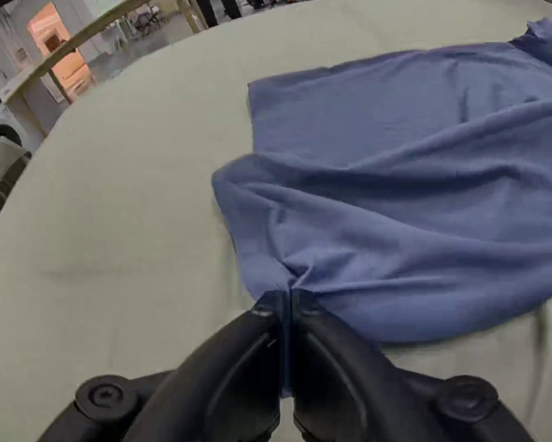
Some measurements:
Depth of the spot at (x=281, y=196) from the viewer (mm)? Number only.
175
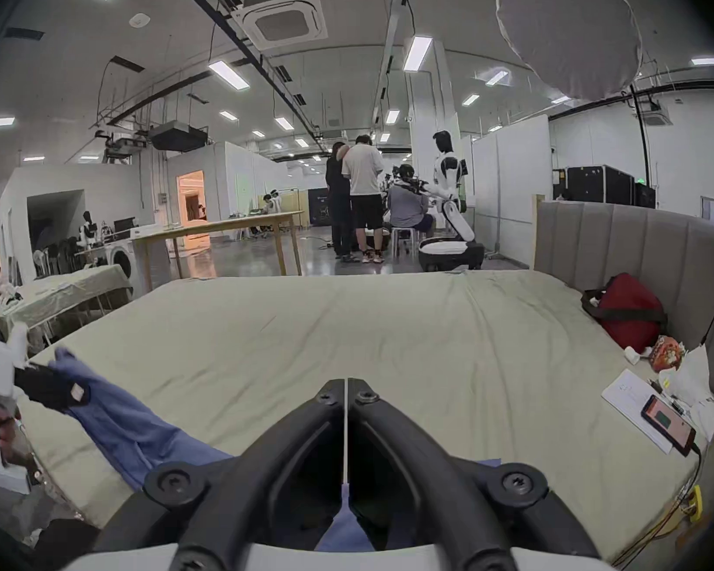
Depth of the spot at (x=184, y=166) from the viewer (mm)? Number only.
5823
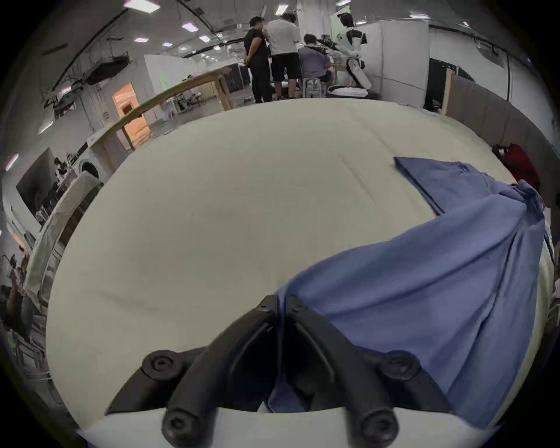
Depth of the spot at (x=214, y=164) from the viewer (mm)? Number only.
279
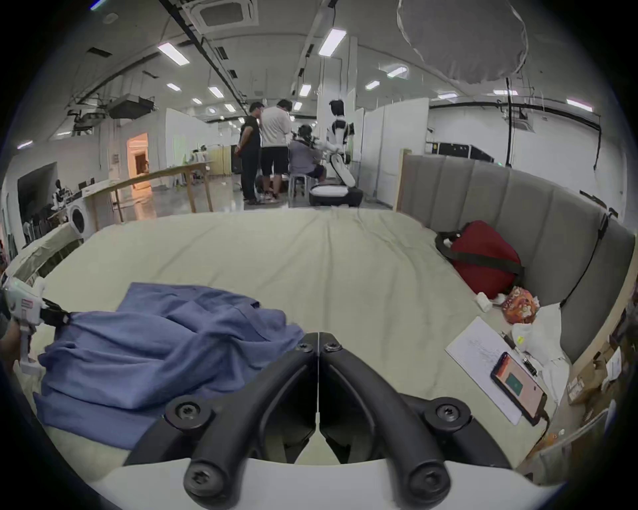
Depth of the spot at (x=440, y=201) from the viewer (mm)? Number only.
670
